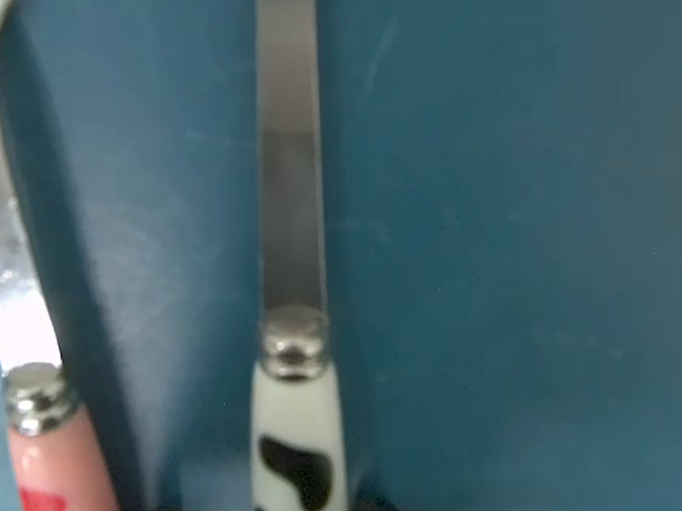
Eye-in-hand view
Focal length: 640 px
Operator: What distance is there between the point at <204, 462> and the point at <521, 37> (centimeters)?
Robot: 7.1 centimeters.
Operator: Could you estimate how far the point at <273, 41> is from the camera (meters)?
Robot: 0.069 meters.
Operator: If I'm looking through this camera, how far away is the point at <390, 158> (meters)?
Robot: 0.077 meters.
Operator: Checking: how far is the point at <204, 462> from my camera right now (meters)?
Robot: 0.099 meters.
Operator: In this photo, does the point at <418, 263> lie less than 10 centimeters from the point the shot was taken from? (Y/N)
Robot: Y.
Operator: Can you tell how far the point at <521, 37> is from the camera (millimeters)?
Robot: 71 millimeters.
